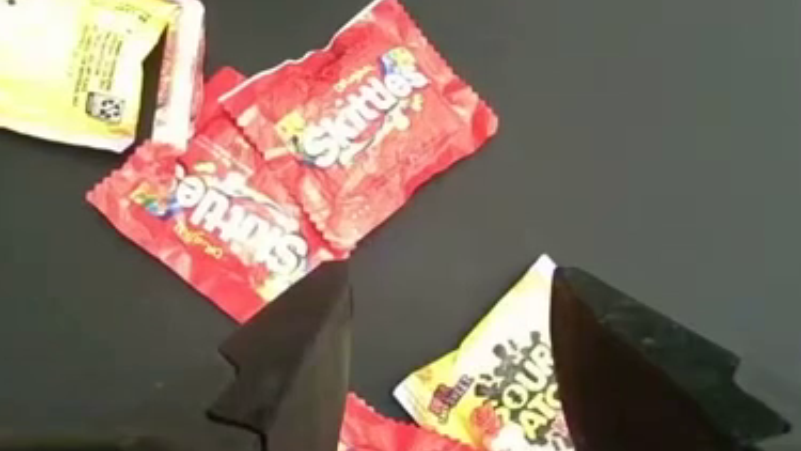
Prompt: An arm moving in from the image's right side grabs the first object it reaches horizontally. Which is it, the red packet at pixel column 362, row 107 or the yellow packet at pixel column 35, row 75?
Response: The red packet.

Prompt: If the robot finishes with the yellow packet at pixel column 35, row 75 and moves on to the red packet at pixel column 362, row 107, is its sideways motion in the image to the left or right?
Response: Right.

